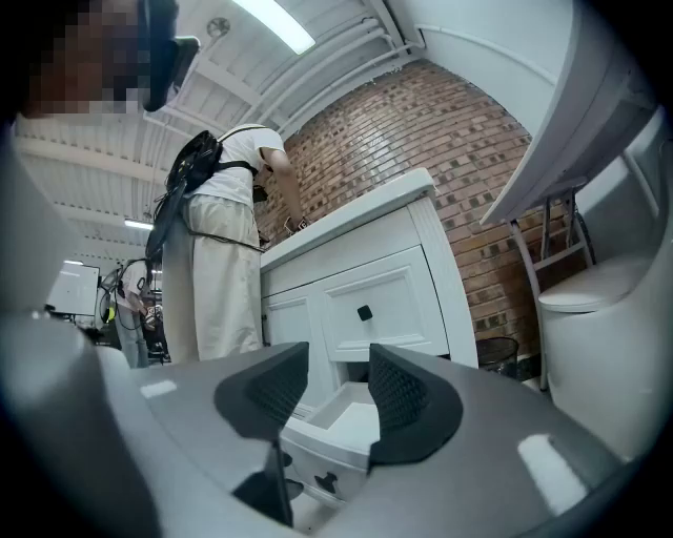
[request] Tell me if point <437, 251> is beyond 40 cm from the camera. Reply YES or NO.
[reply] NO
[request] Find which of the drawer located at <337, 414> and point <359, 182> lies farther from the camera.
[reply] point <359, 182>
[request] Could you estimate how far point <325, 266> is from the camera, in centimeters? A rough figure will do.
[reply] 44 cm
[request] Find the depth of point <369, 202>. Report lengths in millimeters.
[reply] 344 mm
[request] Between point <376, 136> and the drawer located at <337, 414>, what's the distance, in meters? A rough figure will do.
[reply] 1.53 m
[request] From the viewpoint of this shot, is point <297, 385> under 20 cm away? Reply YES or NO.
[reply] YES
